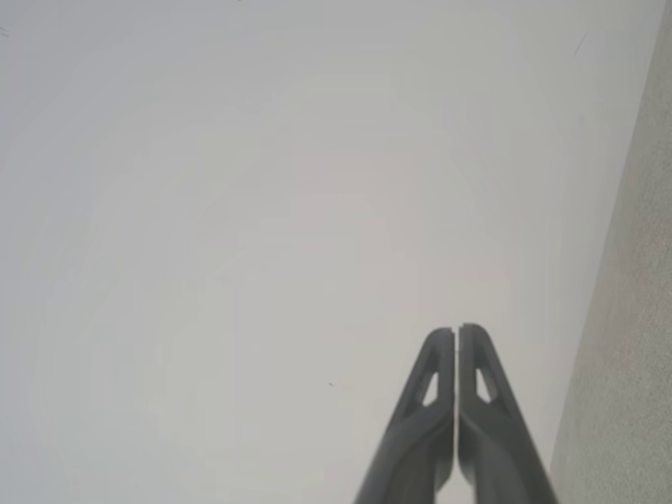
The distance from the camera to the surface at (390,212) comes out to 52.4 centimeters.
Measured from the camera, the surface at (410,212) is 52.0 centimeters away.
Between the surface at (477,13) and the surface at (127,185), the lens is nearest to the surface at (477,13).
